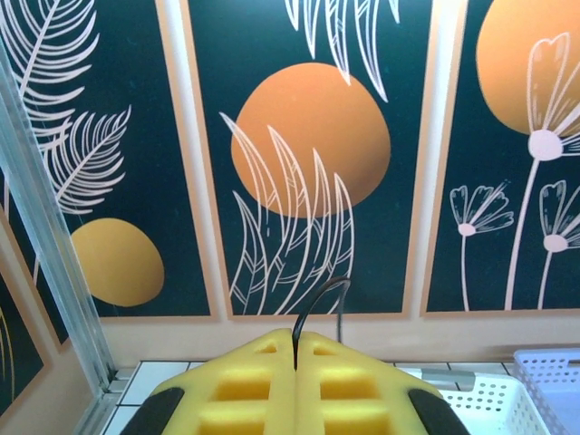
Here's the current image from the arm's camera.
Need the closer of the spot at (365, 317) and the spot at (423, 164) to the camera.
spot at (423, 164)

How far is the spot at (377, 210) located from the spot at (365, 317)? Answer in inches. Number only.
8.3

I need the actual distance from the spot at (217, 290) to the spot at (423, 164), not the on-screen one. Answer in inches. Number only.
15.8

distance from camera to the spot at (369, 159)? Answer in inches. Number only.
20.8

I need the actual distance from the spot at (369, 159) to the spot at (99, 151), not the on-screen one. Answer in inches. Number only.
16.0

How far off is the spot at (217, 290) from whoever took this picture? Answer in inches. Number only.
25.1

